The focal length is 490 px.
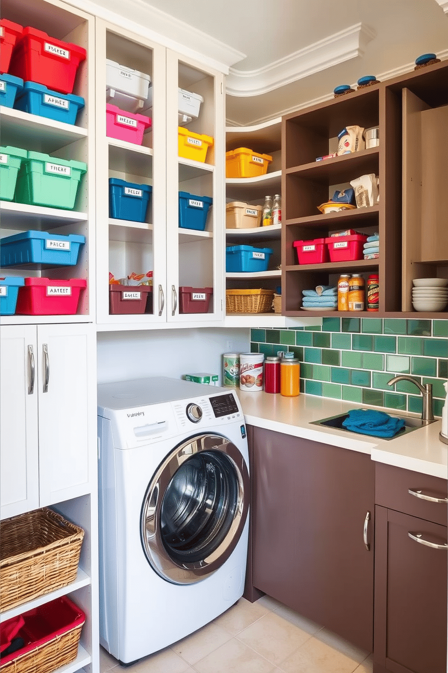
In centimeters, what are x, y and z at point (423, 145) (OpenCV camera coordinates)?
(88, -84, 218)

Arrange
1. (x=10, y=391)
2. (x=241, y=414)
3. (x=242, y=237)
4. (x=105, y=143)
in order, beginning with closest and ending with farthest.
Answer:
(x=10, y=391)
(x=105, y=143)
(x=241, y=414)
(x=242, y=237)

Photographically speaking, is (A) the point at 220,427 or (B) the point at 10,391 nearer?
(B) the point at 10,391

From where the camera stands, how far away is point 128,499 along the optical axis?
191 cm

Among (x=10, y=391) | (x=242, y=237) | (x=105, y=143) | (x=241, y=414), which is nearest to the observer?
(x=10, y=391)

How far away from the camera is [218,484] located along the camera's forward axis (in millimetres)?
2350

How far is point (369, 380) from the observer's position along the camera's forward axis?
2.59m

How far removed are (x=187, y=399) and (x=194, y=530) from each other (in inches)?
25.4

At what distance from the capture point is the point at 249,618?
91.9 inches

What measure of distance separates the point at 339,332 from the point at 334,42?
1407mm

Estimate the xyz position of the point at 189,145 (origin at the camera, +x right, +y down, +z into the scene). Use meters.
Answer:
(-0.16, -0.92, 2.35)

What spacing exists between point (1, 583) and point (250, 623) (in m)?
1.20

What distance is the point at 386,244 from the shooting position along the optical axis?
212cm

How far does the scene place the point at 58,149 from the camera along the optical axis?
210 cm

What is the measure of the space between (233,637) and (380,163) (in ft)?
7.18

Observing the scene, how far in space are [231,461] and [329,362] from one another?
868 millimetres

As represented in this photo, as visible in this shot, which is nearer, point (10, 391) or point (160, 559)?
point (10, 391)

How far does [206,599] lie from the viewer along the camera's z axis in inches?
87.2

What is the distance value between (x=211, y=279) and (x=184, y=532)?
1.23 meters

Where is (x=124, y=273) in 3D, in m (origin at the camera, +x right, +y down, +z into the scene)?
(-0.50, -0.32, 2.47)

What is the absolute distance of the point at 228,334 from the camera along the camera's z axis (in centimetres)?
312

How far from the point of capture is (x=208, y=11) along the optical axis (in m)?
2.04

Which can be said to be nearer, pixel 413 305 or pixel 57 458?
pixel 57 458
